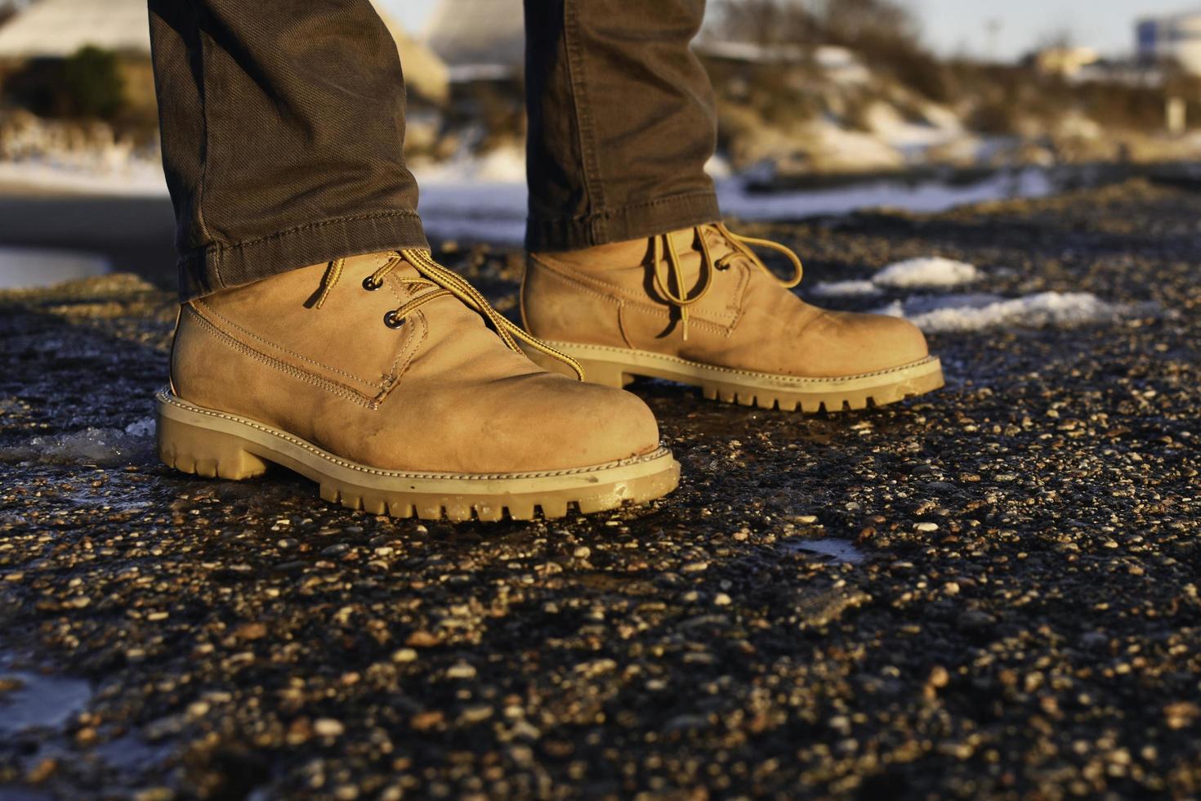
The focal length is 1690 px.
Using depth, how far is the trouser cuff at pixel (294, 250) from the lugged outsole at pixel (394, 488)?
~14.8 centimeters
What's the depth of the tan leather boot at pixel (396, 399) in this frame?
The depth is 94.4 centimeters.
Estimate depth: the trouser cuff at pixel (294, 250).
95.4 centimeters from the camera.
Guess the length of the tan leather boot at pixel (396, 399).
Roughly 29.2 centimeters.
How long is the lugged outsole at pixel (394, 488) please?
Probably 28.0 centimeters.
